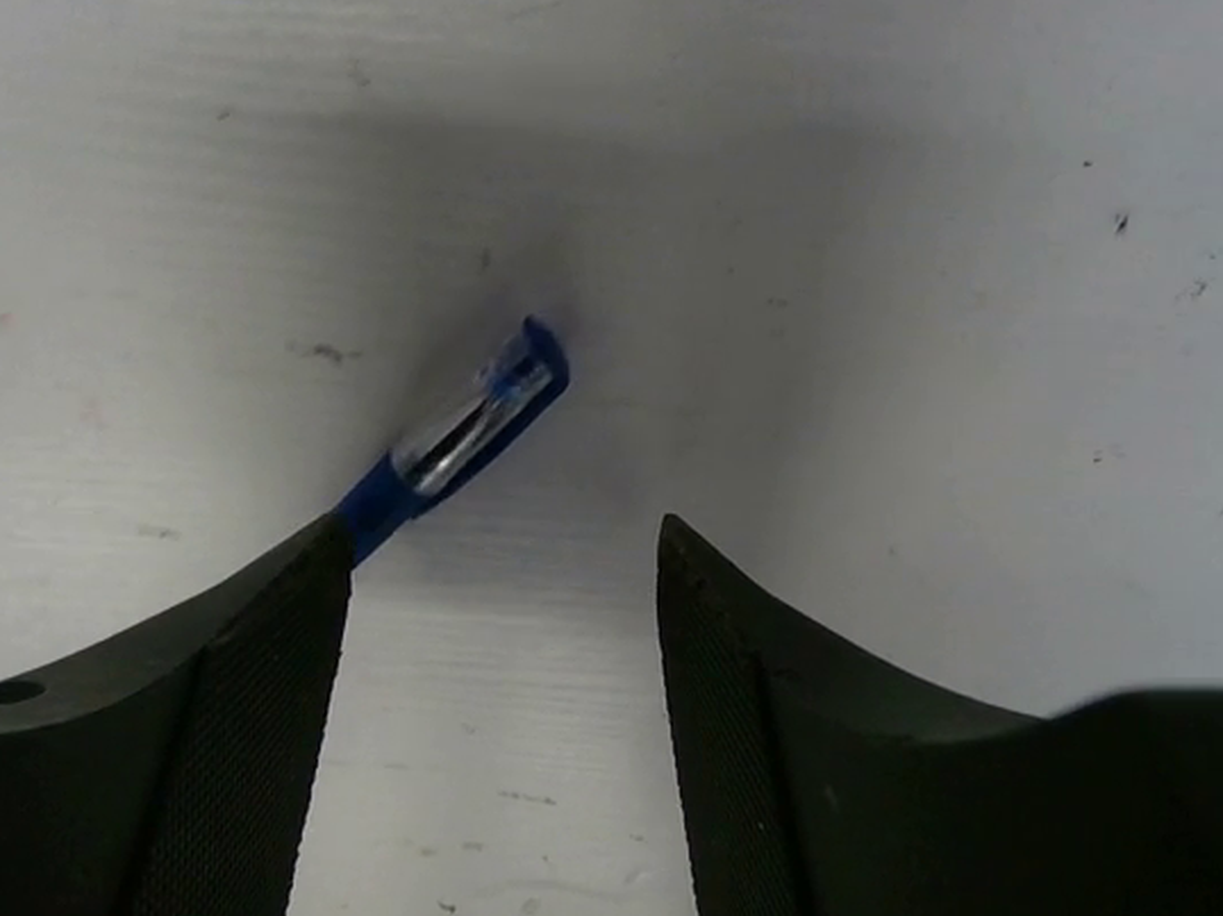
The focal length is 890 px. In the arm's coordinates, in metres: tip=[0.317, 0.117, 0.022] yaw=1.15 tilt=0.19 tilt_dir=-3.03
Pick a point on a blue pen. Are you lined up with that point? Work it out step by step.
Blue pen: pixel (451, 446)
Going straight down, the gripper lands at: (508, 495)
Offset right in the picture ≈ -0.008 m
Offset up in the picture ≈ 0.016 m
Picture right, in the arm's axes = (cos(yaw), sin(yaw)) = (cos(1.15), sin(1.15)) = (0.408, 0.913)
Picture up, in the arm's axes = (-sin(yaw), cos(yaw)) = (-0.913, 0.408)
Move = offset right × picture right + offset up × picture up = -0.008 × (0.408, 0.913) + 0.016 × (-0.913, 0.408) = (-0.018, -0.001) m
Target = tip + move = (0.317, 0.117) + (-0.018, -0.001) = (0.299, 0.116) m
Distance to move = √((-0.018)² + (-0.001)²) = 0.018 m
Lined up (within 0.02 m)? 0.018 < 0.02, so yes
